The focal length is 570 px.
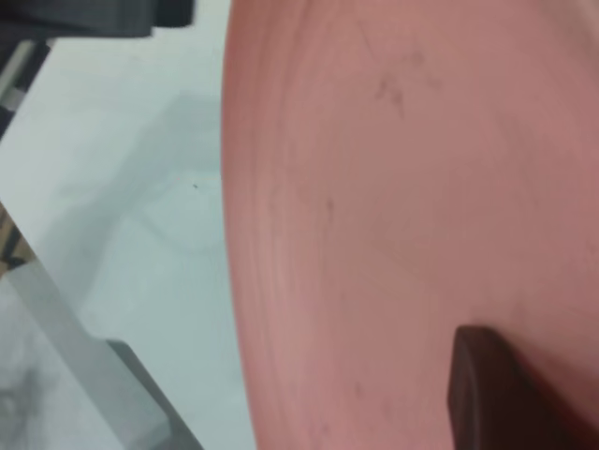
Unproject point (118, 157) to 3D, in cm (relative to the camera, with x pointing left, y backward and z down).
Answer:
(17.8, -57.7, -7.2)

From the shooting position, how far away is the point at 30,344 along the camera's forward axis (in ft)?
4.303

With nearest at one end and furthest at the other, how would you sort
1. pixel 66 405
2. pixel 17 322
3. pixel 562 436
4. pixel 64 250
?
1. pixel 562 436
2. pixel 64 250
3. pixel 66 405
4. pixel 17 322

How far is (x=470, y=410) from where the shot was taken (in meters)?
0.108

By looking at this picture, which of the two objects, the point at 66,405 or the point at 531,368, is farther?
the point at 66,405

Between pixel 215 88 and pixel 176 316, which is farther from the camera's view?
pixel 215 88

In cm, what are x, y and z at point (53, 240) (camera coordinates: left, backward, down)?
(25.3, -60.4, 1.1)

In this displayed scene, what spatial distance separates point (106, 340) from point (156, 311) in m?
0.065

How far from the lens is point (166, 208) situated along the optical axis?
0.500 m

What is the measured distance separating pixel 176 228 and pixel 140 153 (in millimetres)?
114

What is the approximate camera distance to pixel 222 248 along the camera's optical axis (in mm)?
438

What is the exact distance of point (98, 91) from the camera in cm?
65.0

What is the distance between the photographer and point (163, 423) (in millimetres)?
1051

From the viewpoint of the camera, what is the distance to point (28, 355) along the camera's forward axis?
129.8 centimetres

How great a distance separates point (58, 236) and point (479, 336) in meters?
0.558

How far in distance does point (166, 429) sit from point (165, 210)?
66.7 cm

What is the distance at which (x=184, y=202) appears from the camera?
48.7 centimetres

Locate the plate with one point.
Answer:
(394, 206)
